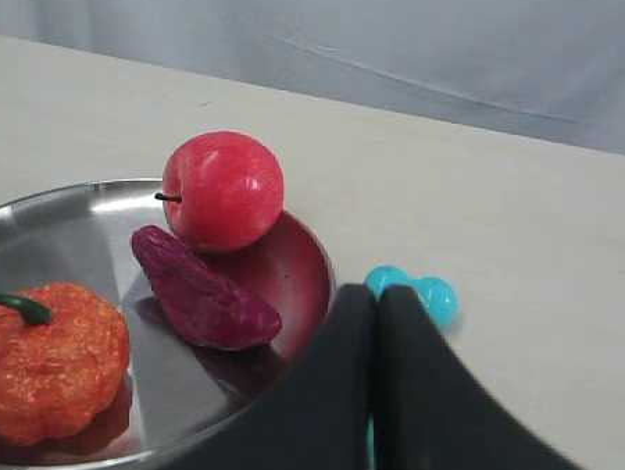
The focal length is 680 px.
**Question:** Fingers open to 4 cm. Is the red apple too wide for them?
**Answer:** yes

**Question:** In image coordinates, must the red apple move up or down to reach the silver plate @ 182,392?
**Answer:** down

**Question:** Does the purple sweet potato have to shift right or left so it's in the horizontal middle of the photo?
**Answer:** right

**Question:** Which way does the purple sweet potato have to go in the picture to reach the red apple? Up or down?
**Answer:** up

